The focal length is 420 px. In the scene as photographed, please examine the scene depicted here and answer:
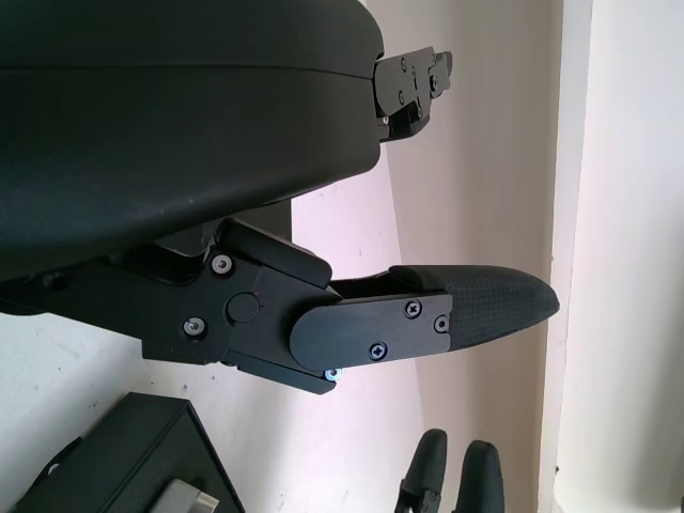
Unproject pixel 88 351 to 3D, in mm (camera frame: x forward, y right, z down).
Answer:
(155, -94, 36)

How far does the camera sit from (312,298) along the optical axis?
0.083m

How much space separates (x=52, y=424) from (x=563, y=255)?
42.6 centimetres

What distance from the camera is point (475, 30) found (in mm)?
383

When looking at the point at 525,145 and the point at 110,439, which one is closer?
the point at 110,439

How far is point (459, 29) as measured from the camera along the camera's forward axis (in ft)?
1.274

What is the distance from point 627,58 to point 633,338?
0.972 feet

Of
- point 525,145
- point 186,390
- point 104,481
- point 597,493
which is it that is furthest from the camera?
point 597,493

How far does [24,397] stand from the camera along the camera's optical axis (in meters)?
0.135

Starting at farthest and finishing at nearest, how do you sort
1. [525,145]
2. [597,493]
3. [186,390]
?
[597,493] → [525,145] → [186,390]

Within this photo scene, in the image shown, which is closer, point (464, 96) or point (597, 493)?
point (464, 96)

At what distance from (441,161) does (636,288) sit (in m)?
0.244

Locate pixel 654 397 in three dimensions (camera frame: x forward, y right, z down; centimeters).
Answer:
(49.0, 37.0, 16.8)

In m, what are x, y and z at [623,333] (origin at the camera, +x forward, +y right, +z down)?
(0.467, 0.318, 0.089)

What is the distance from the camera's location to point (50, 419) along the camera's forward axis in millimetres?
142

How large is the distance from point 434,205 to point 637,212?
19.7 cm

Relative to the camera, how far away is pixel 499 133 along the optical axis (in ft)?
1.369

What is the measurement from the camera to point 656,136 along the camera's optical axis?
37.1 cm

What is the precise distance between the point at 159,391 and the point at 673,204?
1.498 ft

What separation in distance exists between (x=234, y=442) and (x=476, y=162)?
1.158 ft

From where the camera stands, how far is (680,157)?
372 mm

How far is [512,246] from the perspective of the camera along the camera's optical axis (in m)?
0.466

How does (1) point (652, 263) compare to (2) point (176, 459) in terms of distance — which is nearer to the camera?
(2) point (176, 459)
